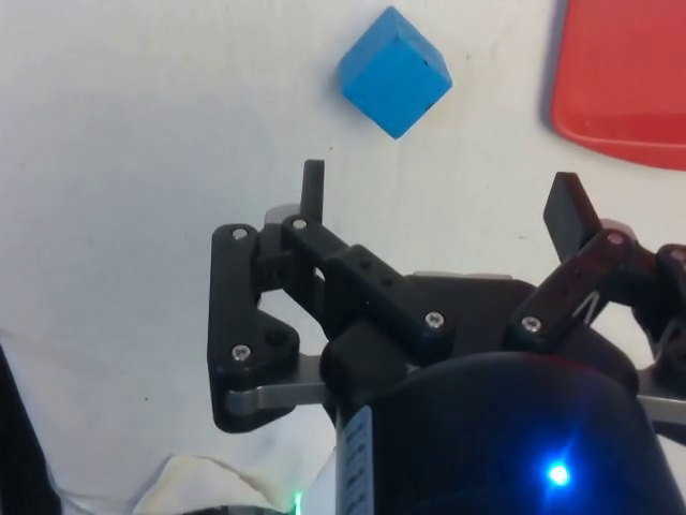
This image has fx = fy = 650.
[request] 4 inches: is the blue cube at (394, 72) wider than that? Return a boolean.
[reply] False
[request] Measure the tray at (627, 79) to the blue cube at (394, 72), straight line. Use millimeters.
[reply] 169
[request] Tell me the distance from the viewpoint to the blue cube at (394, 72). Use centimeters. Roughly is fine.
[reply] 40
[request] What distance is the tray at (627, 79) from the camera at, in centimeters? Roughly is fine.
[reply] 45
